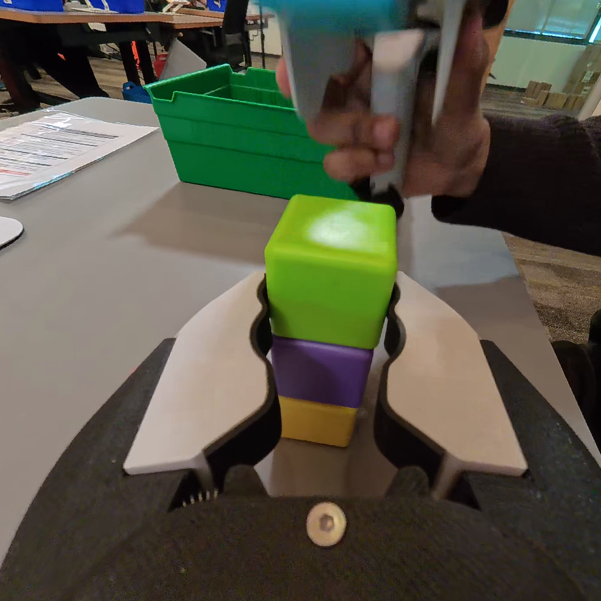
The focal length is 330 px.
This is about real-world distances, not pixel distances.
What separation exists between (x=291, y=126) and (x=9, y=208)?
0.984 feet

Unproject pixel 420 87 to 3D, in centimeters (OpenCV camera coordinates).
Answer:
(6.8, -11.7, 17.3)

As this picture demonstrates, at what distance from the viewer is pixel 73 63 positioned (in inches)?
89.64

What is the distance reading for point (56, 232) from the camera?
1.101ft

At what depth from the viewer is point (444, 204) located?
0.908ft

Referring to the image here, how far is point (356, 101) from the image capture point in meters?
0.186

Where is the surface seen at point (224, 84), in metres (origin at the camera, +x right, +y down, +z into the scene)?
(-0.106, -0.321, 0.501)

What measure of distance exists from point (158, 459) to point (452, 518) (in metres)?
0.053

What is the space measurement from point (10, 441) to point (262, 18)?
492.3 centimetres

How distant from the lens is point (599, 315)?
0.318 metres

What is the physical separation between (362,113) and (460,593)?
0.678 feet

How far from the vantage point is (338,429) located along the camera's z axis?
159 mm

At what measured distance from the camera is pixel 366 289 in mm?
102

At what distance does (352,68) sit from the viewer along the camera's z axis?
0.177 m

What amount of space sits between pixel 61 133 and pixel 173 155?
265 millimetres

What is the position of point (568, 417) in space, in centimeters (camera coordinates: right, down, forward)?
(17.3, 7.5, 19.3)

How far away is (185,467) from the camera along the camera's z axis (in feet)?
0.211
